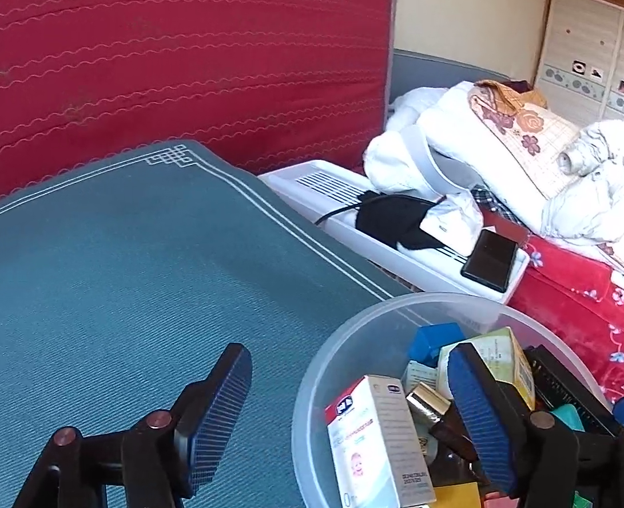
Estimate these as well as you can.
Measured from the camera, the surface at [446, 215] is 52.6 centimetres away.
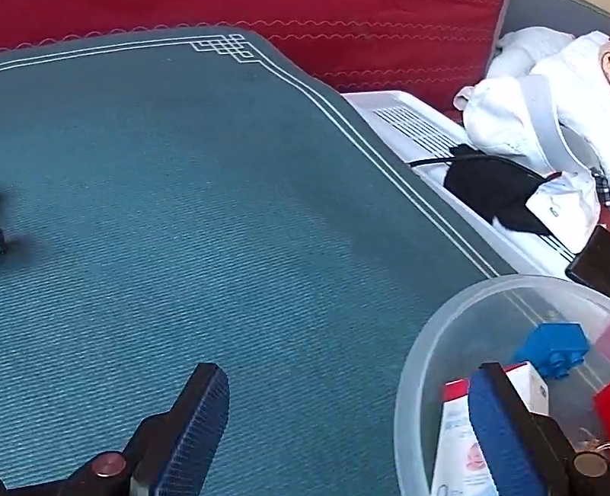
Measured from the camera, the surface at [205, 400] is 10.2 centimetres away.
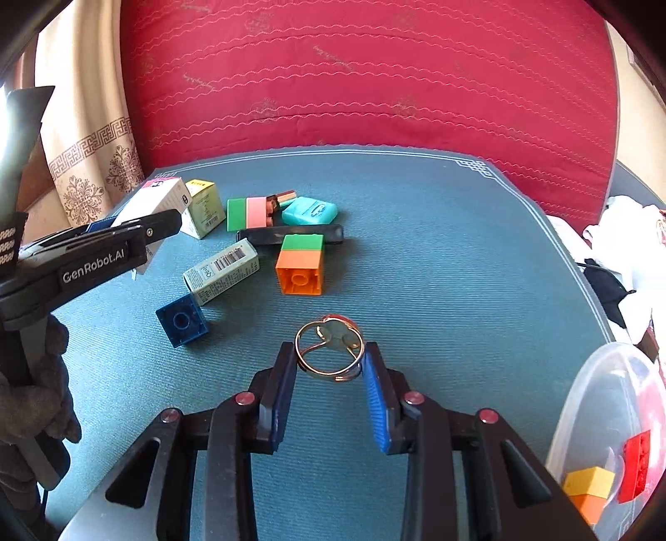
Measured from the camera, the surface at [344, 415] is 13.7 centimetres away.
